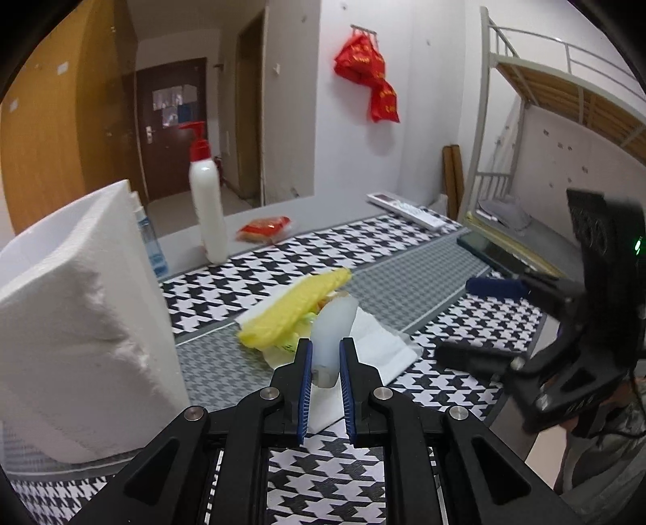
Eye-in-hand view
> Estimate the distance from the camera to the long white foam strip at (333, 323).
0.131 m.
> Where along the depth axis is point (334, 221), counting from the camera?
0.457 m, roughly.
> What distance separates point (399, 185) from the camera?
Somewhere near 1.792 m.
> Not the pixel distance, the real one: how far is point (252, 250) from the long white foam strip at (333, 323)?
approx 0.270 m
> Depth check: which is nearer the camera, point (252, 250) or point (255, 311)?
Point (255, 311), by the look of it.
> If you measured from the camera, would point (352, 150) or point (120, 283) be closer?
Point (120, 283), by the look of it.
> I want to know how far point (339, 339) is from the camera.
That's 0.124 m.
